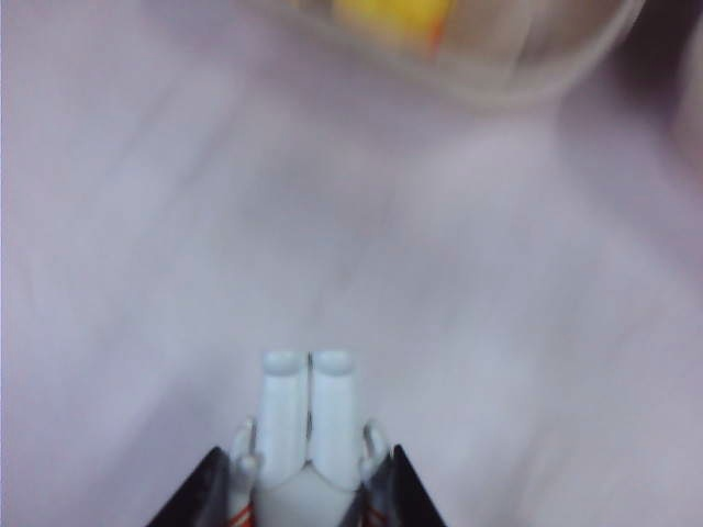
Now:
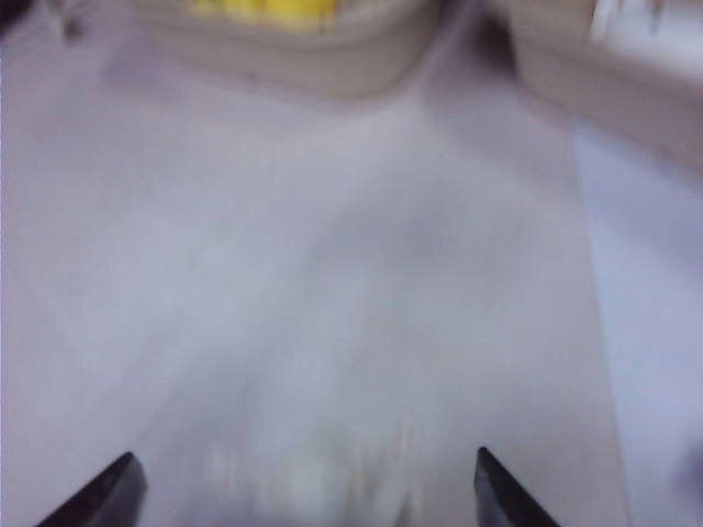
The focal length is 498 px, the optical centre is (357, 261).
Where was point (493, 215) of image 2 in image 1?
[615, 292]
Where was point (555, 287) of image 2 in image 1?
[671, 381]
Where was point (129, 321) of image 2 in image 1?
[251, 380]
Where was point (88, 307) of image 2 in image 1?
[202, 360]
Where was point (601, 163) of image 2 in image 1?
out of view
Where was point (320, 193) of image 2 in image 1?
[433, 241]
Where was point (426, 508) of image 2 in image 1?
out of view
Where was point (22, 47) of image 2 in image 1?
out of view
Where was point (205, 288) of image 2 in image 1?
[326, 348]
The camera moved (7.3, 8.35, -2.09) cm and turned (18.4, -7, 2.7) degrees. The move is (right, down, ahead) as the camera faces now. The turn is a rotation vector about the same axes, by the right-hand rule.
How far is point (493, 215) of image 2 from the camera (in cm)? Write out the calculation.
Match in image 1: (615, 292)
Lens distortion: small
Without the rotation = (615, 292) rotated by (-18.4, 7, -2.7) degrees = (728, 455)
Parallax in y = 455 - 215 = 240 px
Pixels from centre = 455 - 261 = 194 px
Depth = (focal length · move down - pixels from centre · move ahead) / parallax = (498 · 8.35 - 194 · (-2.09)) / 240 = (4158.3 - (-405.46)) / 240 = 4563.76 / 240 = 19.0 cm
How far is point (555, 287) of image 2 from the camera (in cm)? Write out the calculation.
Match in image 1: (671, 381)
Lens distortion: small
Without the rotation = (671, 381) rotated by (-18.4, 7, -2.7) degrees = (833, 574)
Parallax in y = 574 - 287 = 287 px
Pixels from centre = 574 - 261 = 313 px
Depth = (focal length · move down - pixels from centre · move ahead) / parallax = (498 · 8.35 - 313 · (-2.09)) / 287 = (4158.3 - (-654.17)) / 287 = 4812.47 / 287 = 16.8 cm
